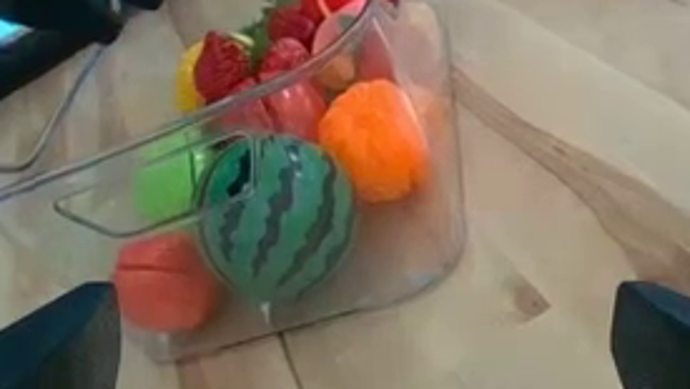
Confirm or deny: the striped green ball at pixel x=279, y=209 is wider than 100 millimetres. Format: JSON
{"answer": false}
